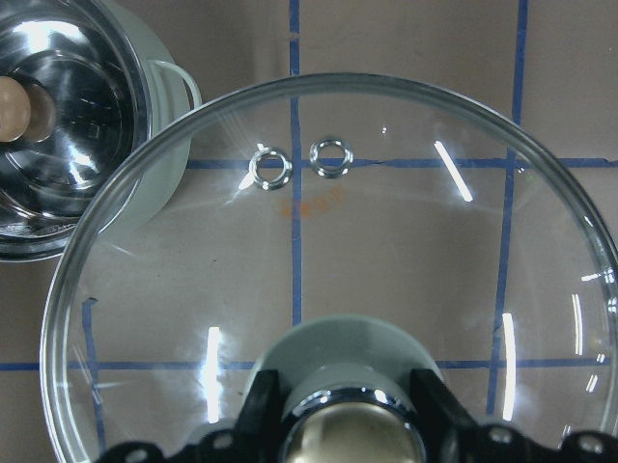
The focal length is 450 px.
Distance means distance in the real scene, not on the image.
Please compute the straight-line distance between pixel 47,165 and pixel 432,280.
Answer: 16.5 inches
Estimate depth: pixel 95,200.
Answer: 7.0 inches
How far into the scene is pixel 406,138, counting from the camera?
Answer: 16.7 inches
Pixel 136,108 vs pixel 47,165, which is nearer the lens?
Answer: pixel 136,108
